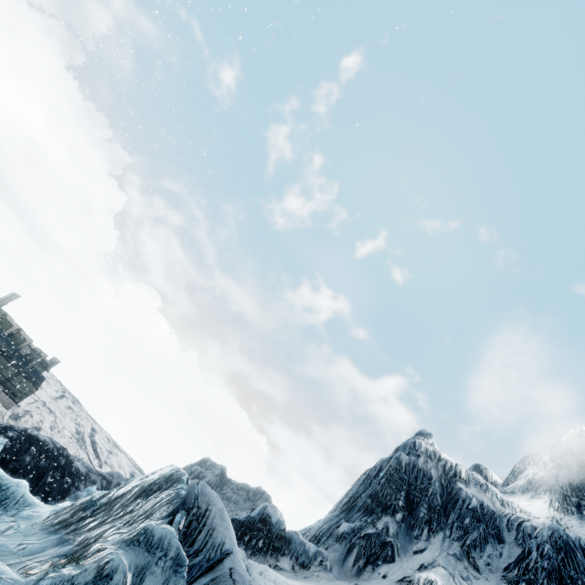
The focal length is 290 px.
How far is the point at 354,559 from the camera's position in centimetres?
1455

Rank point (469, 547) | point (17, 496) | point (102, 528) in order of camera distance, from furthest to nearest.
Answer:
point (469, 547), point (17, 496), point (102, 528)

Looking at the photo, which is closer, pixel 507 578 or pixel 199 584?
pixel 199 584

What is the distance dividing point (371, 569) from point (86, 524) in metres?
14.7

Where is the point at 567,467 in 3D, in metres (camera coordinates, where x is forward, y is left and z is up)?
(22.56, -21.19, -13.50)

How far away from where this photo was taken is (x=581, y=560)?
14.1 m

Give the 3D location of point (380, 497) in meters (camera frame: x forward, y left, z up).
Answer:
(18.23, -5.50, -12.79)

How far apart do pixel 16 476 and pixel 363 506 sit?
799 inches

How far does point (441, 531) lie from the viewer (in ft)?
53.4

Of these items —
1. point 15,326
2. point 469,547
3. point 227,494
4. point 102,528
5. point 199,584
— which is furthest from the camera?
point 227,494

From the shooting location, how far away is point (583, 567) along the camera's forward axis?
13742 mm

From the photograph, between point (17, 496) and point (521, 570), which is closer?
point (17, 496)

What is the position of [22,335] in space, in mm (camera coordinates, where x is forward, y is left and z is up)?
(28156, 26001, -4179)

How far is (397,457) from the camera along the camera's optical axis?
20500 mm

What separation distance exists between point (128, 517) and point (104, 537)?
2.60 ft

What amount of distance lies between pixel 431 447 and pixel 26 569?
81.6 ft

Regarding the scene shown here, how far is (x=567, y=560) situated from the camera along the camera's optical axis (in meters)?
13.8

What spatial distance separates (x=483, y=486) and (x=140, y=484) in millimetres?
24051

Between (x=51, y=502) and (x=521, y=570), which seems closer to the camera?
(x=521, y=570)

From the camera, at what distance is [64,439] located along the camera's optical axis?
3628 centimetres

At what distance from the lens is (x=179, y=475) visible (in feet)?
20.2

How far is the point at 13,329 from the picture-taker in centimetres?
2756

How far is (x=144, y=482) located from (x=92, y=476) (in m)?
24.4
